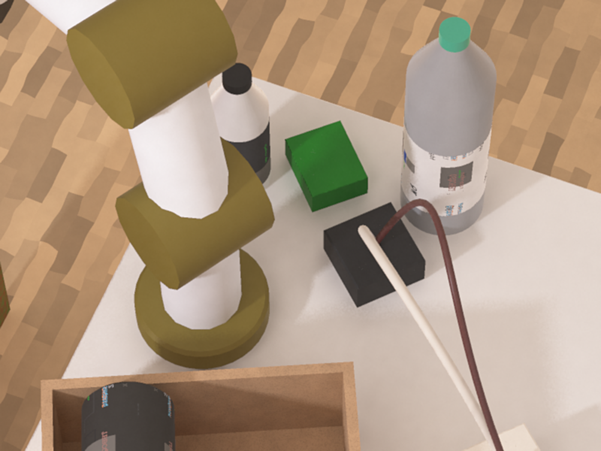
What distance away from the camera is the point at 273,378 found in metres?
2.500

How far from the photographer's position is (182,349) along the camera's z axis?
260.8cm

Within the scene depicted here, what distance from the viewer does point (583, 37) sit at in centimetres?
381.3

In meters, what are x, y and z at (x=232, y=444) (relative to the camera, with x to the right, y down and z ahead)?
(-0.068, 0.217, 2.589)

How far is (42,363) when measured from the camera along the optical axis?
3548 millimetres

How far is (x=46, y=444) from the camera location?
8.075ft

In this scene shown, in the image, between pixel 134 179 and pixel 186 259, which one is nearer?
pixel 186 259

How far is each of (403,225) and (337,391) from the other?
22.4cm

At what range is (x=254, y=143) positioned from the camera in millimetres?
2649

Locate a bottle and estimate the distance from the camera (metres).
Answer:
(447, 128), 2.536 metres

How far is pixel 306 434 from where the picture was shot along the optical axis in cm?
259.5

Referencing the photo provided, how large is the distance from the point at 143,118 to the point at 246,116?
32.2 centimetres

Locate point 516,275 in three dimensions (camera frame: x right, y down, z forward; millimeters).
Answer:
(223, 52, 2688)

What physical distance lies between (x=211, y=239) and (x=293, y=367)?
152mm

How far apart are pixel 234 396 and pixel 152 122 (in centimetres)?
32.4

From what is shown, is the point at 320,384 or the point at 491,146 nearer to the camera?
the point at 320,384

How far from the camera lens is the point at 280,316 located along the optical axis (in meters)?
2.665

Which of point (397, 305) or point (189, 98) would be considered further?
point (397, 305)
